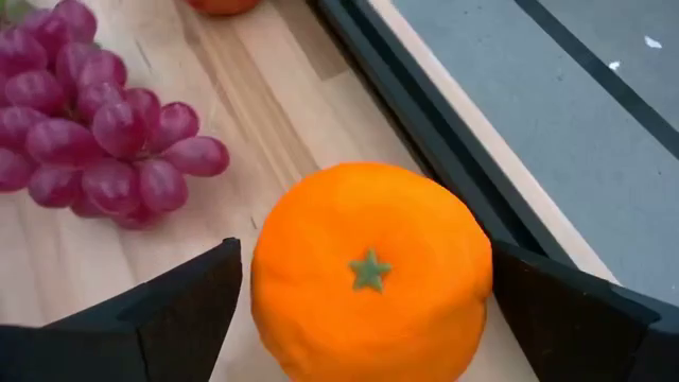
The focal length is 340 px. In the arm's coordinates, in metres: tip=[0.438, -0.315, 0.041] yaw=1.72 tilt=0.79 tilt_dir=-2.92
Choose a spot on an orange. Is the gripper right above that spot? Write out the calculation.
Orange: at (347, 332)
Going straight down, the gripper lands at: (369, 251)
Gap right in the image ≈ -0.006 m
Gap up in the image ≈ -0.025 m
Image right, in the arm's axes = (cos(yaw), sin(yaw)) = (cos(1.72), sin(1.72)) = (-0.149, 0.989)
Image up, in the arm's axes = (-sin(yaw), cos(yaw)) = (-0.989, -0.149)
Move = gap right × image right + gap up × image up = -0.006 × (-0.149, 0.989) + (-0.025) × (-0.989, -0.149) = (0.026, -0.002) m
New position = tip + move = (0.438, -0.315) + (0.026, -0.002) = (0.464, -0.317) m
Length of the move = √(0.026² + (-0.002)²) = 0.026 m
Lined up (within 0.02 m)? 0.026 ≥ 0.02, so no
